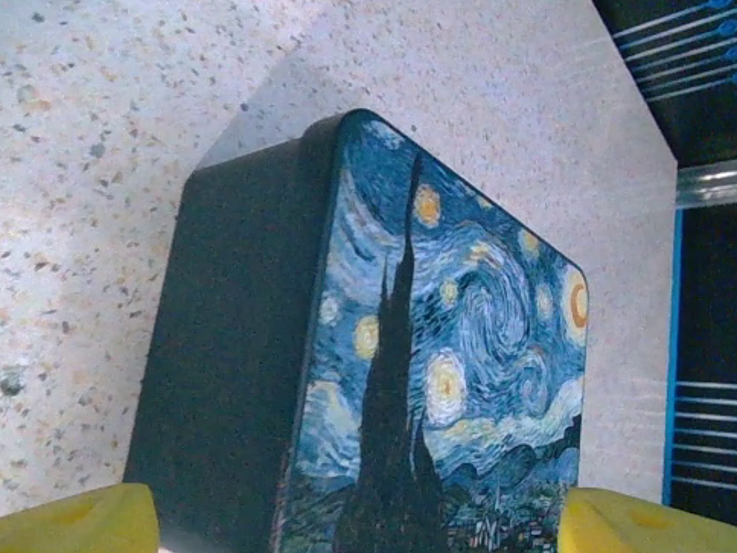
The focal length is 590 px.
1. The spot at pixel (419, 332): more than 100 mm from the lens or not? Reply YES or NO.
YES.
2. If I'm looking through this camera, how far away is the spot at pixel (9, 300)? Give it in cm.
About 15.6 cm.
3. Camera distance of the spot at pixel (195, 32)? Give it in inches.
About 8.2 in from the camera.
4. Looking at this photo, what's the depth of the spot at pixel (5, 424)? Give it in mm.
It's about 153 mm away.
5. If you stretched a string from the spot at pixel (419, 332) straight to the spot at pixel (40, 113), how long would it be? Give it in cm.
Somewhere around 12.5 cm.
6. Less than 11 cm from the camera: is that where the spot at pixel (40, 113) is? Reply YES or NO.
NO.
